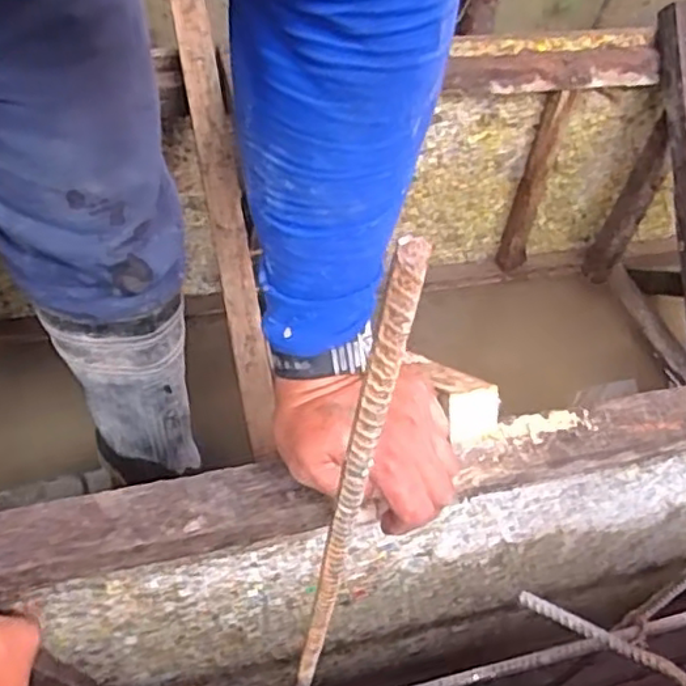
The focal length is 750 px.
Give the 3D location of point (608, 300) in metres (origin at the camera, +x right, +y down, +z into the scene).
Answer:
(0.473, -0.075, 1.314)

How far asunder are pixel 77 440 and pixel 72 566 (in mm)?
657

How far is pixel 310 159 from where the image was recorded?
0.39 m

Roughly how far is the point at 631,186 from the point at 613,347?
0.29m

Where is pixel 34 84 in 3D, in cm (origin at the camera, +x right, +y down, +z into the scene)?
(-21.5, -18.1, 53.6)

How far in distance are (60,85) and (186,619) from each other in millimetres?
421

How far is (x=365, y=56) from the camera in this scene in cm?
35.4

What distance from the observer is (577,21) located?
1047 mm

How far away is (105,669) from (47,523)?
0.21m

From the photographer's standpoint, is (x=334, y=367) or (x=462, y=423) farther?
(x=462, y=423)

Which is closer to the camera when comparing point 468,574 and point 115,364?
point 468,574

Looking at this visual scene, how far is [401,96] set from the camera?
1.223 ft

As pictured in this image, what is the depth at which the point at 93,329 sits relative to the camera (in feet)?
2.50

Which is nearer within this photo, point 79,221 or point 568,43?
point 79,221

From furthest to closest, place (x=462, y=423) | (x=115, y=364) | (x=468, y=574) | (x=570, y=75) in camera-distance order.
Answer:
(x=570, y=75) > (x=115, y=364) > (x=468, y=574) > (x=462, y=423)

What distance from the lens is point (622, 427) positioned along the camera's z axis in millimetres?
587

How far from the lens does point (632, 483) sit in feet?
2.10

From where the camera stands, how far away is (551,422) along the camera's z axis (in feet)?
1.94

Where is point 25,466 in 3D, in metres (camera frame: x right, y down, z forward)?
(-0.459, 0.180, 1.100)

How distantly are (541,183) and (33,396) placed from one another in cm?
82.8

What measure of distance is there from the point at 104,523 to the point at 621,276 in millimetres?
1046

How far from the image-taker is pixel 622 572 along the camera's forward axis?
0.81 meters

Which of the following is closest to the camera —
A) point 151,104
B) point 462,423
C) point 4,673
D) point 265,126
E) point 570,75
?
point 265,126
